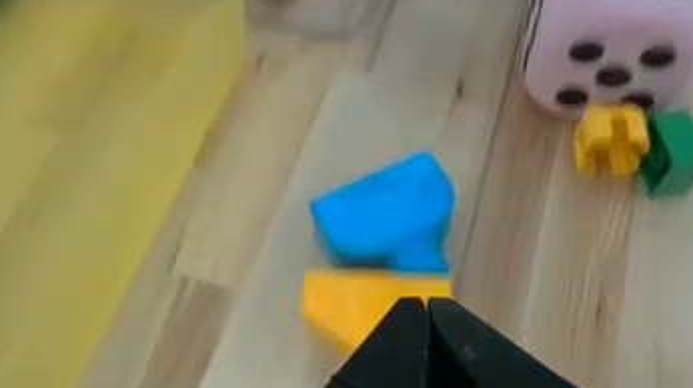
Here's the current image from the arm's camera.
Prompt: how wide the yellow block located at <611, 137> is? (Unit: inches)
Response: 1.3 inches

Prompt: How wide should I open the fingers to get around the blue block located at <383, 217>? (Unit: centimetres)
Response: 6.0 centimetres

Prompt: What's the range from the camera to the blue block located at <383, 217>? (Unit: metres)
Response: 0.294 metres

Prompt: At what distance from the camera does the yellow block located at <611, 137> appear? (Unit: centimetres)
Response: 32.1 centimetres

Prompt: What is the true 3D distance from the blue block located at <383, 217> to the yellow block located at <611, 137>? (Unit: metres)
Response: 0.124 metres

